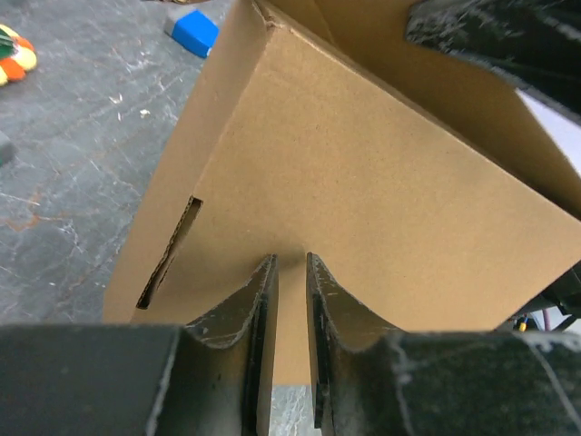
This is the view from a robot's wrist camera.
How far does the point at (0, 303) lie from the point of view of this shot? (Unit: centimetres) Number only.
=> 20.5
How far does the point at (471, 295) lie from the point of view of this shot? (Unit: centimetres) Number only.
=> 19.2
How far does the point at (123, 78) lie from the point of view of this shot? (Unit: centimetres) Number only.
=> 32.2
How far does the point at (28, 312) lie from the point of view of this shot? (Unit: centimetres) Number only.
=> 20.9
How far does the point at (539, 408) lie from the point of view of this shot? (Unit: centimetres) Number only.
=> 2.9
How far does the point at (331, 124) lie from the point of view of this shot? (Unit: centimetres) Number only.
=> 11.6
